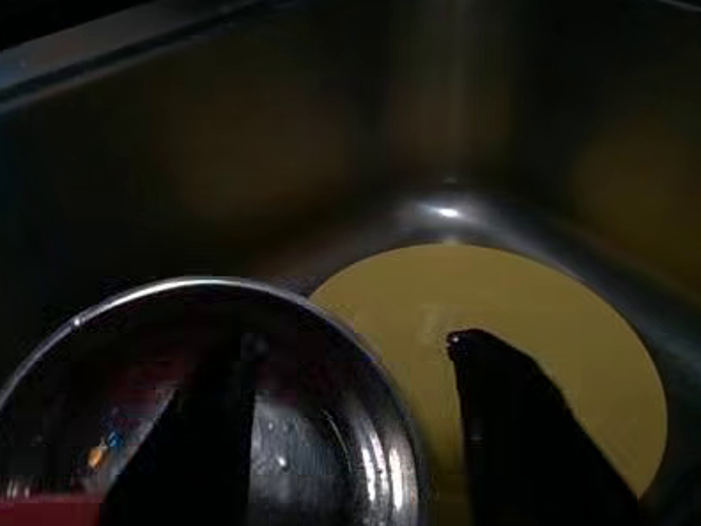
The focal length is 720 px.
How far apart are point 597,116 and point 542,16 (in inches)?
2.50

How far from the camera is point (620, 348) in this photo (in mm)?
403

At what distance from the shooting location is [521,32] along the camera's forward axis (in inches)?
16.45

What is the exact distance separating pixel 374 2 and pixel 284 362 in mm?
218

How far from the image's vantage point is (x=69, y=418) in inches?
11.28

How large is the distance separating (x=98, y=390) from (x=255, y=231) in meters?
0.165

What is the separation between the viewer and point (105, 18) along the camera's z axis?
349 mm

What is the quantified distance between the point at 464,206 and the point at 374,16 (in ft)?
0.478

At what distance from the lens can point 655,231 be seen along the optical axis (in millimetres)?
420

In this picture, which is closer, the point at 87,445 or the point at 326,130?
the point at 87,445

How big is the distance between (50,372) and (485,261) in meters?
0.280

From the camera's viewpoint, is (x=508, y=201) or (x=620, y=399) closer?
(x=620, y=399)

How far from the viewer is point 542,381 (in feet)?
0.297

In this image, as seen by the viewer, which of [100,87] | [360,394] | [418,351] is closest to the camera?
[360,394]

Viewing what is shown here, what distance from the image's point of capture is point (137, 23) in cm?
35.2

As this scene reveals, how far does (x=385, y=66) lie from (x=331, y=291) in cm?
13.9

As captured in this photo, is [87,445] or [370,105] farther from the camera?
[370,105]

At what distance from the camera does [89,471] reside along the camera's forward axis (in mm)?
284

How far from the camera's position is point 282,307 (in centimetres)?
29.2

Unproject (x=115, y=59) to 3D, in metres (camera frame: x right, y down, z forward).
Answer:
(-0.114, -0.098, 0.339)

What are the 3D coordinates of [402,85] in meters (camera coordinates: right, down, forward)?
(0.030, -0.107, 0.438)

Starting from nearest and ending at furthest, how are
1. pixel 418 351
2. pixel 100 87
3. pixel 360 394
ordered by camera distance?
pixel 360 394 → pixel 100 87 → pixel 418 351

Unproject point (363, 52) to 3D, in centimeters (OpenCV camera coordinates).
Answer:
(0.7, -12.1, 41.4)
